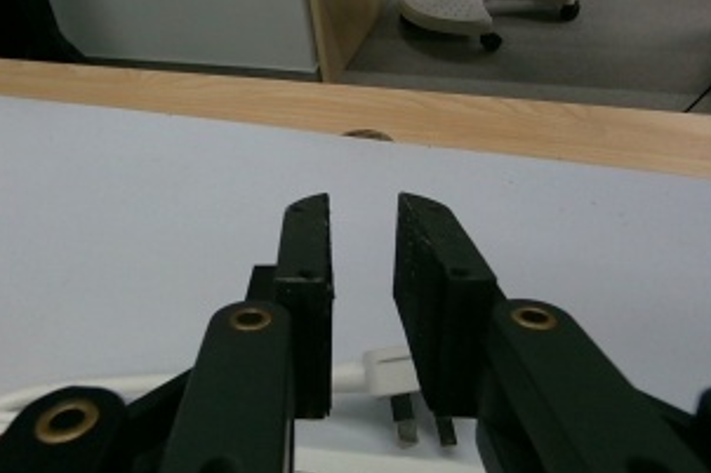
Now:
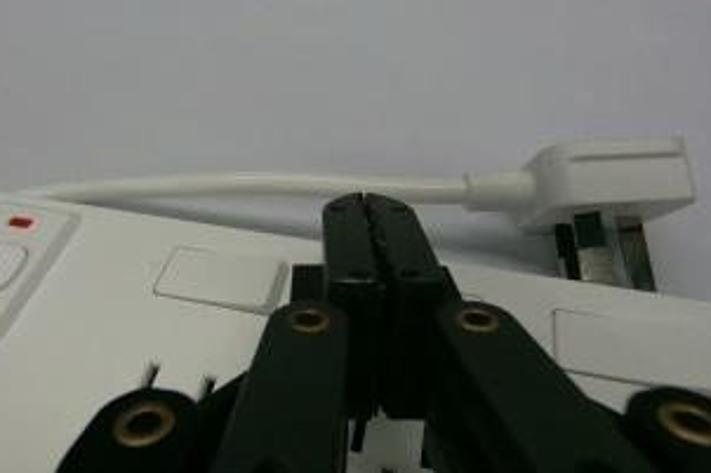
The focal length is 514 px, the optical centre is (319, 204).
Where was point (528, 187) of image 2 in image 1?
[360, 376]
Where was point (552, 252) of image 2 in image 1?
[390, 417]
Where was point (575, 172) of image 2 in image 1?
[381, 371]
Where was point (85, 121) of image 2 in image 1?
[56, 320]
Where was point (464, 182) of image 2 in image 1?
hidden
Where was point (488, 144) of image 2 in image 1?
[358, 318]
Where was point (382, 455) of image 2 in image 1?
out of view
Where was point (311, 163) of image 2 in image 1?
hidden
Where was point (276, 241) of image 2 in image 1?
hidden
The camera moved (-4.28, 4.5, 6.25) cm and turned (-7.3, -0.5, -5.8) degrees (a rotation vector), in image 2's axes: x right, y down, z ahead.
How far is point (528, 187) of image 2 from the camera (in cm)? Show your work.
Same point in image 1: (360, 376)
Lens distortion: small
Without the rotation = (360, 376) rotated by (7.3, 0.5, 5.8) degrees = (349, 309)
Parallax in x = 349 - 528 = -179 px
Pixels from centre = 349 - 319 = 30 px
Depth = (focal length × move right - pixels from centre × move ahead) / parallax = (514 × (-4.28) - 30 × 6.25) / (-179) = (-2199.92 - 187.5) / (-179) = -2387.42 / (-179) = 13.3 cm
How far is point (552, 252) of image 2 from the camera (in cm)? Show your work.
Same point in image 1: (390, 417)
Lens distortion: small
Without the rotation = (390, 417) rotated by (7.3, 0.5, 5.8) degrees = (374, 350)
Parallax in x = 374 - 552 = -178 px
Pixels from centre = 374 - 319 = 55 px
Depth = (focal length × move right - pixels from centre × move ahead) / parallax = (514 × (-4.28) - 55 × 6.25) / (-178) = (-2199.92 - 343.75) / (-178) = -2543.67 / (-178) = 14.3 cm
